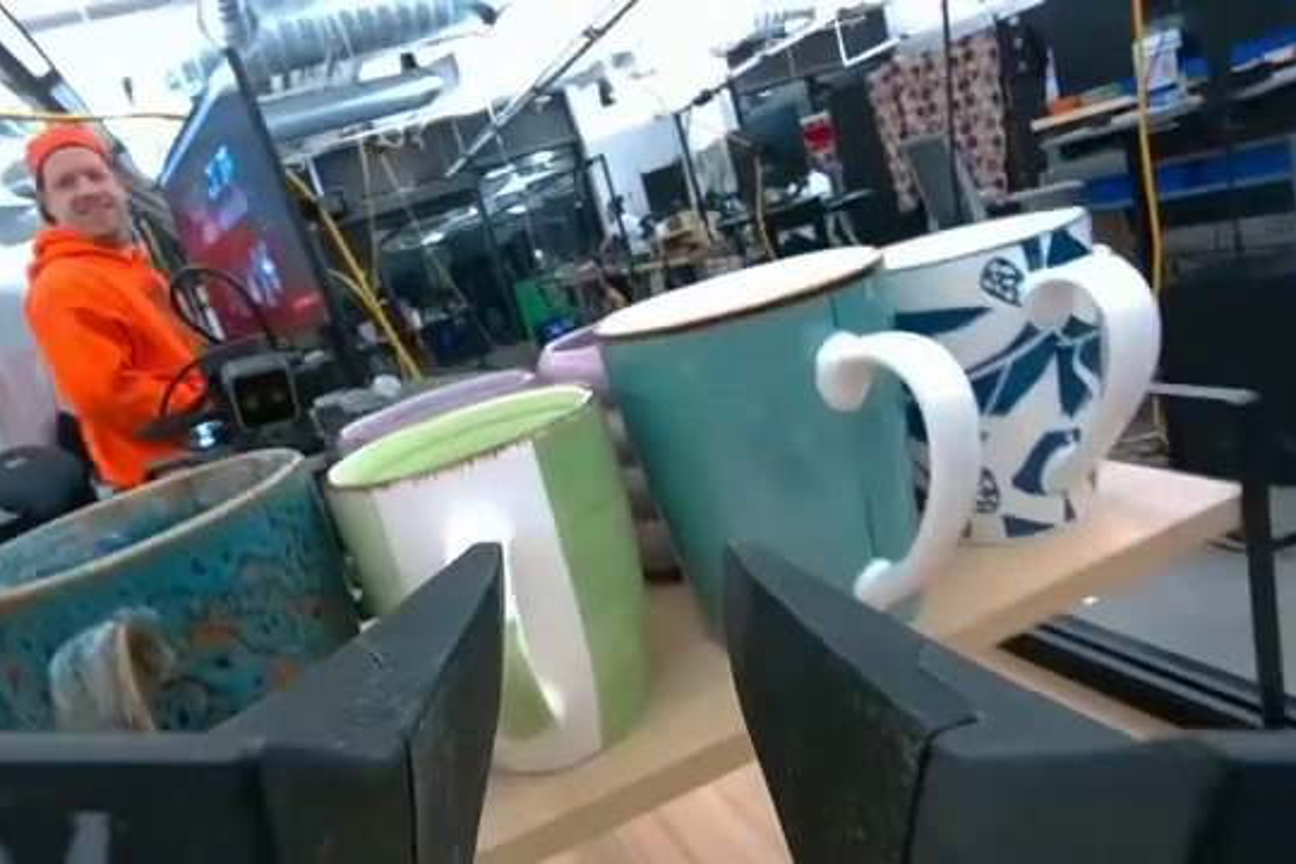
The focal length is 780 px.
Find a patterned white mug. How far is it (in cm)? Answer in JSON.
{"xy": [1023, 361], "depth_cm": 26.0}
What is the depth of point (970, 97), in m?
3.400
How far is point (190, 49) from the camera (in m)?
3.832
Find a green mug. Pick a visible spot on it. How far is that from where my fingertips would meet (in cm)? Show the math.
Where the fingertips would meet: pixel (622, 567), depth: about 10.9 cm
Green mug: pixel (483, 481), depth: about 20.6 cm
Ahead = object depth - fingertip depth = 20.6 - 10.9 = 9.7 cm
Right of the fingertips: about -2.7 cm
Down from the fingertips: about -0.6 cm
Straight-line distance = sqrt(ahead^2 + right^2 + down^2) = sqrt(9.7^2 + (-2.7)^2 + (-0.6)^2) = 10.1 cm
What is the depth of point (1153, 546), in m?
0.267
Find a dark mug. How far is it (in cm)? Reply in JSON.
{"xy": [147, 598], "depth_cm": 18.1}
